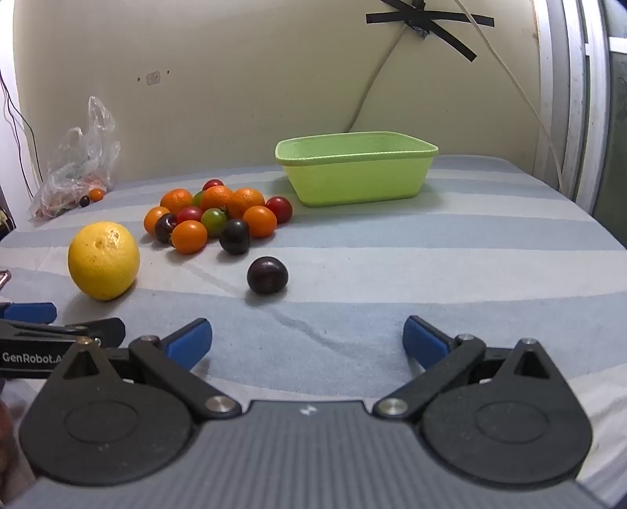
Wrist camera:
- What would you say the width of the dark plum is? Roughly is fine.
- 0.03 m, roughly.
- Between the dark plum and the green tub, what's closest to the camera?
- The dark plum is closer to the camera.
